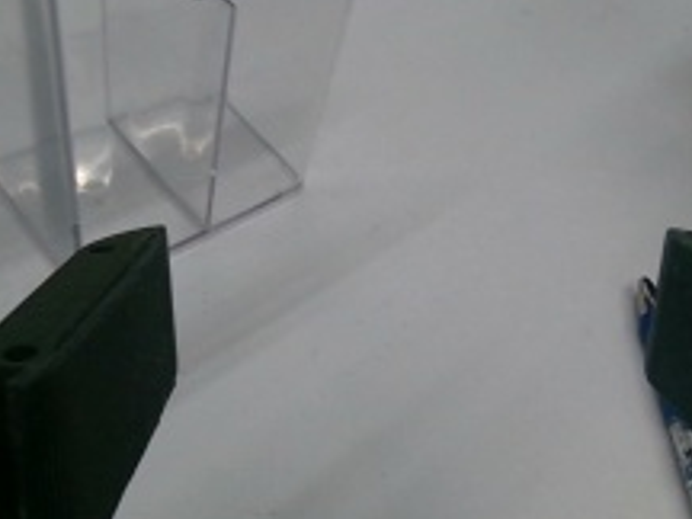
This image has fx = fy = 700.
Q: Where along the depth axis is the spot at (78, 334), counting from the camera, in millimeters? Answer in JSON.
A: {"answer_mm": 76}
Q: Tell me if the spot at (443, 200) is nearer to the camera than 300 millimeters. Answer in JSON.
A: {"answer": true}
Q: Please tell me the depth of the spot at (91, 78) as seen from the camera. Report lengths in millimeters. Answer in JSON.
A: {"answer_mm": 142}
